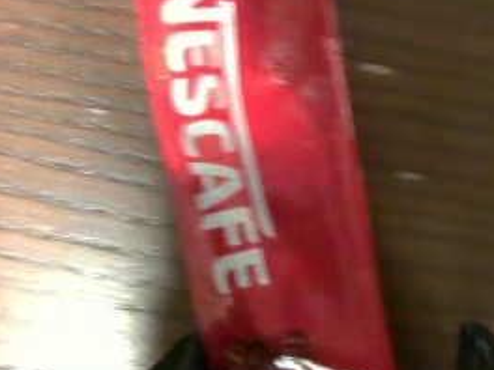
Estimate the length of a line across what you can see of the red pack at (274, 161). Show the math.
True size ≈ 2.5 cm
Opposite edges: (170, 177), (354, 149)
Apparent size = √((354 − 170)² + (177 − 149)²) = 186 px
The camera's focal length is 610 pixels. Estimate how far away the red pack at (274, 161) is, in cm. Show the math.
Depth = focal length × true size ÷ apparent size = 610 × 2.5 ÷ 186 = 8.2 cm
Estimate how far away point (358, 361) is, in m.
0.083
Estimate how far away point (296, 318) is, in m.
0.082
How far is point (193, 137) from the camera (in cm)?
8.0
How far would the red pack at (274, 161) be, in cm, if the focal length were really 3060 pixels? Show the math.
Depth = focal length × true size ÷ apparent size = 3060 × 2.5 ÷ 186 = 41.1 cm
